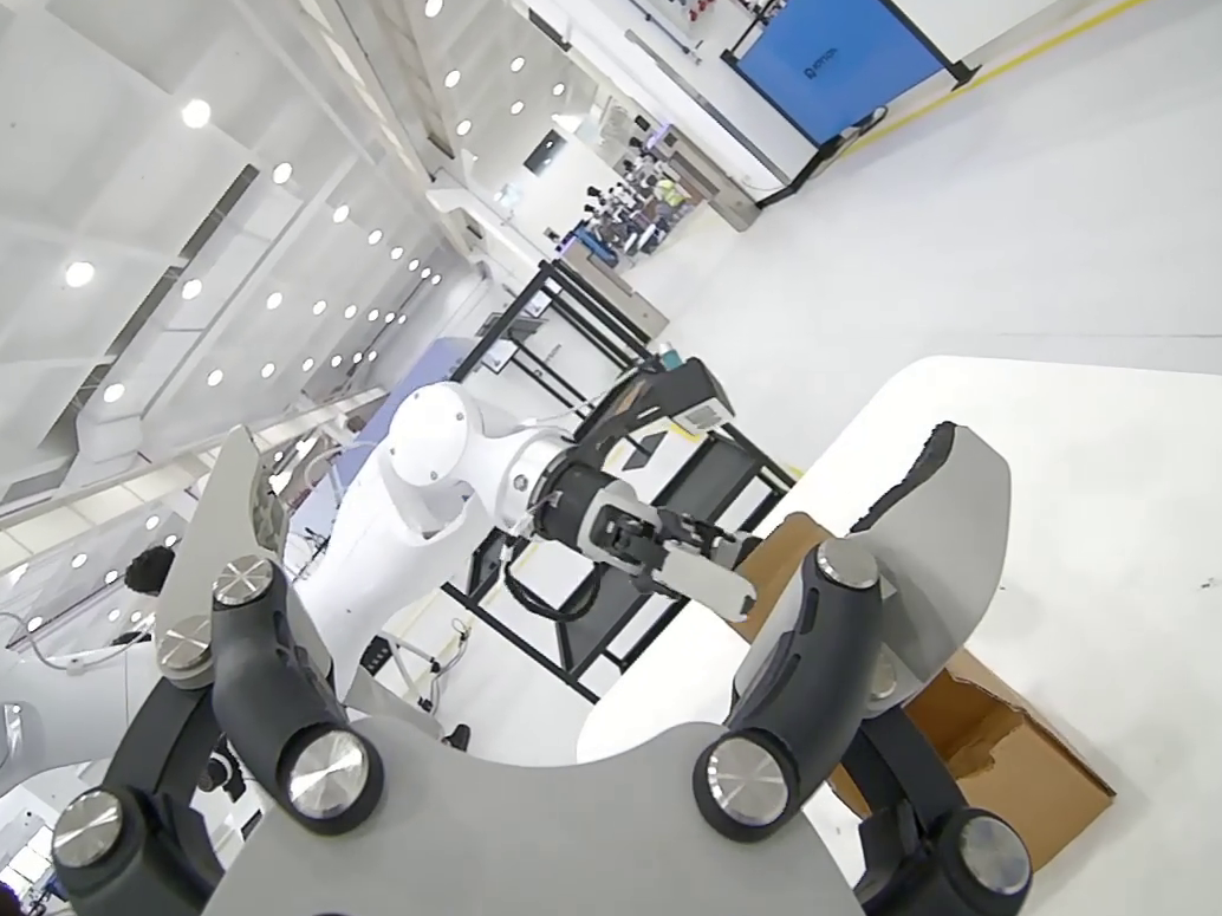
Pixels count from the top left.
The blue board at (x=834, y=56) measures 0.8 m across.
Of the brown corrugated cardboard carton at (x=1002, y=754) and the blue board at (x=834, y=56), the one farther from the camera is the blue board.
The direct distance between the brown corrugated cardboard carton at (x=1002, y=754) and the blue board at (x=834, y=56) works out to 4.0 m.
